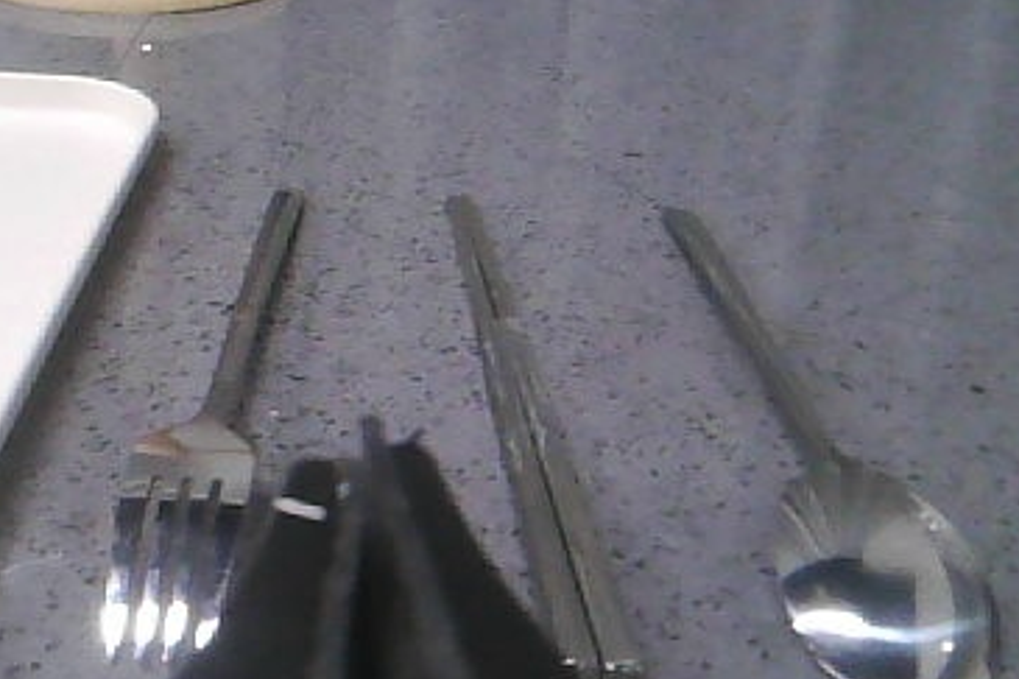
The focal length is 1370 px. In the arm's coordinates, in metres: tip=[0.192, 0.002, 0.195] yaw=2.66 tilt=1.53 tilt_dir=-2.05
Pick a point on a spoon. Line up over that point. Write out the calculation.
Spoon: at (838, 482)
Going straight down, the gripper lands: below the image
Gap right in the image ≈ 0.092 m
Gap up in the image ≈ 0.136 m
Image right, in the arm's axes = (cos(yaw), sin(yaw)) = (cos(2.66), sin(2.66)) = (-0.886, 0.463)
Image up, in the arm's axes = (-sin(yaw), cos(yaw)) = (-0.463, -0.886)
Move = gap right * image right + gap up * image up = 0.092 * (-0.886, 0.463) + 0.136 * (-0.463, -0.886) = (-0.144, -0.078) m
Target = tip + move = (0.192, 0.002) + (-0.144, -0.078) = (0.048, -0.076) m
Distance to move = sqrt((-0.144)^2 + (-0.078)^2) = 0.164 m
Lined up to begin with (within 0.02 m)? 0.164 >= 0.02, so no
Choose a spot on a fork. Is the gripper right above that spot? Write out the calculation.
Fork: at (213, 440)
Going straight down, the gripper lands: below the image
Gap right in the image ≈ -0.032 m
Gap up in the image ≈ 0.136 m
Image right, in the arm's axes = (cos(yaw), sin(yaw)) = (cos(2.66), sin(2.66)) = (-0.886, 0.463)
Image up, in the arm's axes = (-sin(yaw), cos(yaw)) = (-0.463, -0.886)
Move = gap right * image right + gap up * image up = -0.032 * (-0.886, 0.463) + 0.136 * (-0.463, -0.886) = (-0.035, -0.135) m
Target = tip + move = (0.192, 0.002) + (-0.035, -0.135) = (0.157, -0.133) m
Distance to move = sqrt((-0.035)^2 + (-0.135)^2) = 0.139 m
Lined up (within 0.02 m)? 0.139 >= 0.02, so no
